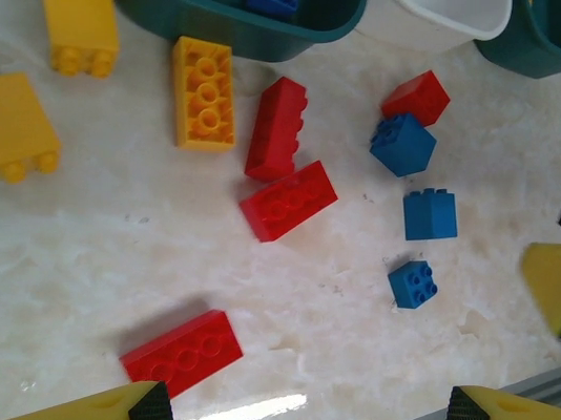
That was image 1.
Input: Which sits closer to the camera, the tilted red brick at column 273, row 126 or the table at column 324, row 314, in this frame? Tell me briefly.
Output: The tilted red brick is closest.
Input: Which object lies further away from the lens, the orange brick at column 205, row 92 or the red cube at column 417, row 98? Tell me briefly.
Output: The red cube, I'd say.
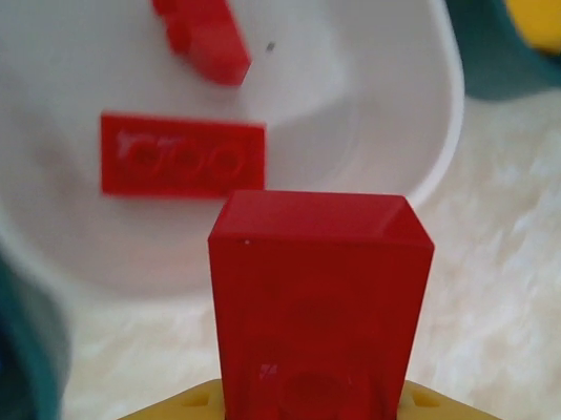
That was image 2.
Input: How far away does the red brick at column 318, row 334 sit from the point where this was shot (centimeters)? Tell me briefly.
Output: I'd say 6.3 cm.
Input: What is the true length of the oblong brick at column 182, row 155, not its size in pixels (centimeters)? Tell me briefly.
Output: close to 6.4 cm
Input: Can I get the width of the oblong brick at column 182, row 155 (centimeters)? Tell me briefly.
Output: My estimate is 3.1 cm.
